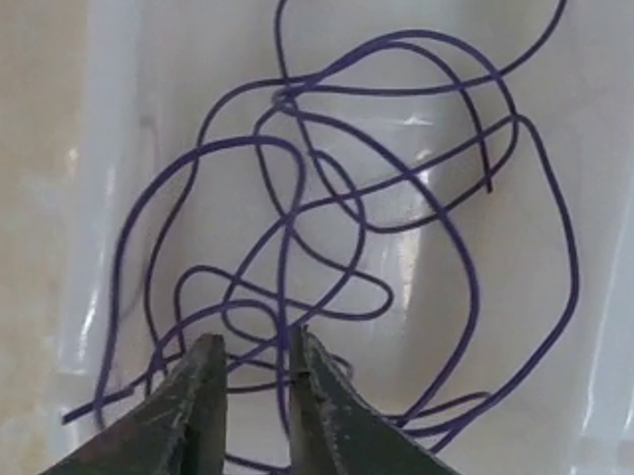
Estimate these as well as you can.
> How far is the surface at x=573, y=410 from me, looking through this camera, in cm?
Approx. 17 centimetres
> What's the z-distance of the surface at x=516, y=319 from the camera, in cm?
Approx. 21 centimetres
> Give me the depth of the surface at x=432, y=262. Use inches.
Approx. 9 inches
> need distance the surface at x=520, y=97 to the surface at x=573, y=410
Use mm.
Approx. 96 millimetres
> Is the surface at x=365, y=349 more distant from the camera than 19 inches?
No
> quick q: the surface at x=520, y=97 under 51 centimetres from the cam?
Yes
